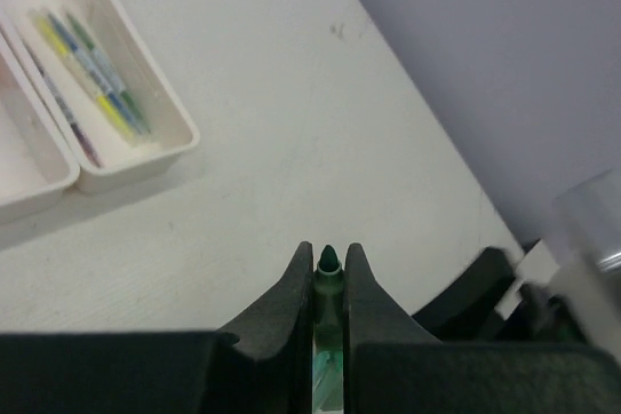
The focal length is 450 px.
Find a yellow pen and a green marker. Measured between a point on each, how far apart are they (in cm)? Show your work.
Yellow pen: pixel (39, 21), depth ≈ 40.0 cm
Green marker: pixel (100, 56), depth ≈ 41.4 cm
Offset across the image ≈ 5.5 cm
Depth offset = 41.4 - 40.0 = 1.4 cm
Straight-line distance = √(offset across the image² + depth offset²) = √(5.5² + 1.4²) = 5.7 cm
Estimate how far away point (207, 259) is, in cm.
40.4
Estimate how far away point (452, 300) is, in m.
0.212
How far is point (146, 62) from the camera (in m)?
0.384
